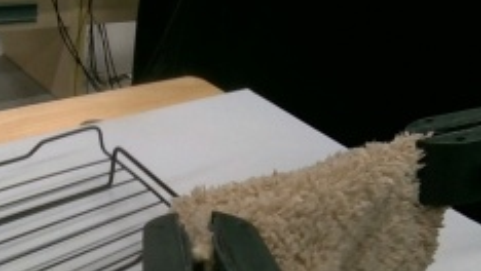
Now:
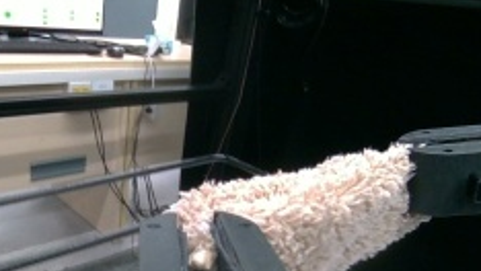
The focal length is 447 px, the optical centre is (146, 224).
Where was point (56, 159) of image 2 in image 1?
[3, 2]
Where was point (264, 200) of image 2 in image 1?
moved
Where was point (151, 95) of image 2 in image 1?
out of view
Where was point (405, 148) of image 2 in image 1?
moved
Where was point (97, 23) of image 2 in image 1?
out of view
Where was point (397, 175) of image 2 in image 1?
moved
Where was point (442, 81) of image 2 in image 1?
out of view
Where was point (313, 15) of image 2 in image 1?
out of view
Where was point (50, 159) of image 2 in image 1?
out of view
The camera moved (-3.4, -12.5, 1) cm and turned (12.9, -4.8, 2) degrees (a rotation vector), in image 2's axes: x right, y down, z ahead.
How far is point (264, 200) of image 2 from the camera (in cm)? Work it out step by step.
Same point in image 1: it moved, so can't triangulate
Estimated depth ~ 11.2 cm
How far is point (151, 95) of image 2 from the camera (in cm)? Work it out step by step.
Same point in image 1: out of view, so can't triangulate
Estimated depth ~ 121.4 cm
